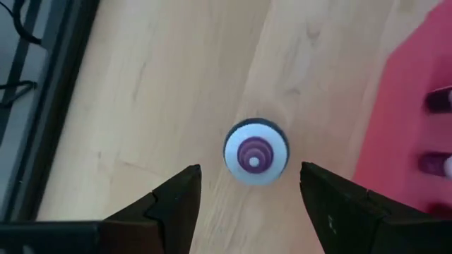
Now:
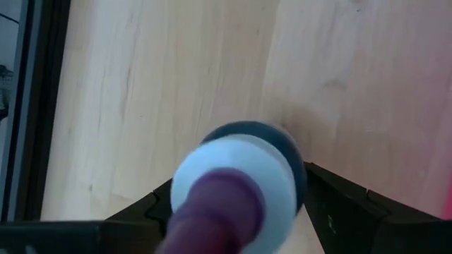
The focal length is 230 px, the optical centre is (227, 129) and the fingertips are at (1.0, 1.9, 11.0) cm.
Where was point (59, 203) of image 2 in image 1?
[68, 167]
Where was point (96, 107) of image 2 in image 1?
[112, 91]
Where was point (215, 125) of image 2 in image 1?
[208, 113]
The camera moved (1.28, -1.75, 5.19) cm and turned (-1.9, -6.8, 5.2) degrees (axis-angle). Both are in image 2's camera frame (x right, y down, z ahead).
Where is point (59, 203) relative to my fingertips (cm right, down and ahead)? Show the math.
Match in image 1: (68, 167)
Lens distortion: small
Corrected for the turn = (68, 167) rotated by (1.9, 6.8, -5.2) degrees = (109, 169)
Parallax in x = 109 - 59 = 50 px
Pixels from centre = 109 - 227 = -118 px
Depth = (focal length · move right - pixels from centre · move ahead) / parallax = (230 · 1.28 - (-118) · 5.19) / 50 = (294.4 - (-612.42)) / 50 = 906.82 / 50 = 18.1 cm
Right of the camera ≈ -13.5 cm
Down from the camera ≈ 6.0 cm
Offset = (right, down, depth) - fingertips = (-13.5, 6.0, 18.1) - (1.0, 1.9, 11.0) = (-14.5, 4.1, 7.1) cm
Between the fingers? no
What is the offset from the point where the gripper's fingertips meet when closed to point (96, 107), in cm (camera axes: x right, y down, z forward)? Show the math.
Match in image 1: (112, 91)
Lens distortion: small
Corrected for the turn = (112, 91) rotated by (1.9, 6.8, -5.2) degrees = (141, 94)
Parallax in x = 141 - 96 = 45 px
Pixels from centre = 141 - 227 = -86 px
Depth = (focal length · move right - pixels from centre · move ahead) / parallax = (230 · 1.28 - (-86) · 5.19) / 45 = (294.4 - (-446.34)) / 45 = 740.74 / 45 = 16.5 cm
Right of the camera ≈ -9.6 cm
Down from the camera ≈ -1.6 cm
Offset = (right, down, depth) - fingertips = (-9.6, -1.6, 16.5) - (1.0, 1.9, 11.0) = (-10.6, -3.5, 5.5) cm
Between the fingers? no
